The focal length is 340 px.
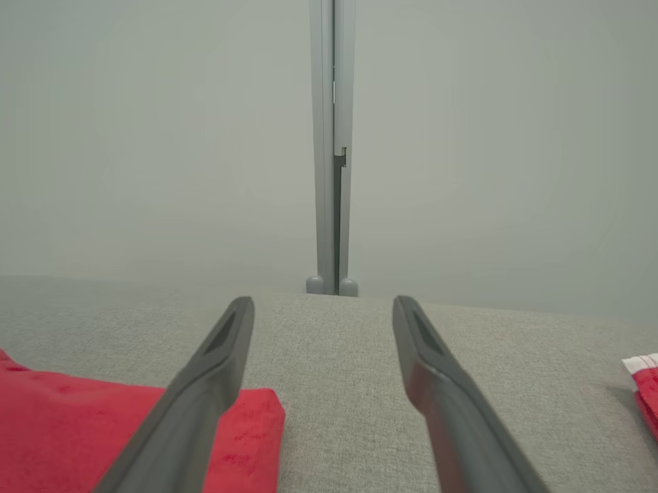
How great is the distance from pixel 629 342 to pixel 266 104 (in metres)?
0.617

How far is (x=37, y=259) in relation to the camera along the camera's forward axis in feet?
2.806

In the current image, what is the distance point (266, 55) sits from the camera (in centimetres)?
61.5

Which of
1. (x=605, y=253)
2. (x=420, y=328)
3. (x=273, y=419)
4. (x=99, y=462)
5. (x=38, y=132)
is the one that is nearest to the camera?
(x=420, y=328)

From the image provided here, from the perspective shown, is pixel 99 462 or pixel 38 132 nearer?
pixel 99 462

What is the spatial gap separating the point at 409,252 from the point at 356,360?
43.4cm

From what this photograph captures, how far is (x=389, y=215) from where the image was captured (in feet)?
2.193

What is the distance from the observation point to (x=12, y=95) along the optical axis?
0.712 m

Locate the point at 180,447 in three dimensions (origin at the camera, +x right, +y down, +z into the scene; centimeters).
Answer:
(-2.6, 3.6, 5.7)

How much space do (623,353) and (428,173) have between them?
408 millimetres

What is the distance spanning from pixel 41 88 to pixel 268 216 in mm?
540

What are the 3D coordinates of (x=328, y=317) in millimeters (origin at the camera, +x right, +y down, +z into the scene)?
(-2, 74, 353)

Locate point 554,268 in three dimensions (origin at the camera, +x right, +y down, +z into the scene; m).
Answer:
(0.416, 0.040, 0.645)

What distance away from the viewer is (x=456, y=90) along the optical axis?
0.583 meters

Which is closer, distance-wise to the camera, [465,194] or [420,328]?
[420,328]

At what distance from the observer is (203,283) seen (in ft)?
2.601

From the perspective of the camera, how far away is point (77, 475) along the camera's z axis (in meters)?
0.138

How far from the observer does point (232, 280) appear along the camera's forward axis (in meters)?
0.778

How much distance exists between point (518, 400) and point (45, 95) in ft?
3.145

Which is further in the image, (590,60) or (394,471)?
(590,60)

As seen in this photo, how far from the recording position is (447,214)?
649mm

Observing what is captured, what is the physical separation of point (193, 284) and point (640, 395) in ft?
2.562

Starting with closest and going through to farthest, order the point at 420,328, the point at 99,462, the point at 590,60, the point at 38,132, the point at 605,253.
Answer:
the point at 420,328, the point at 99,462, the point at 590,60, the point at 605,253, the point at 38,132
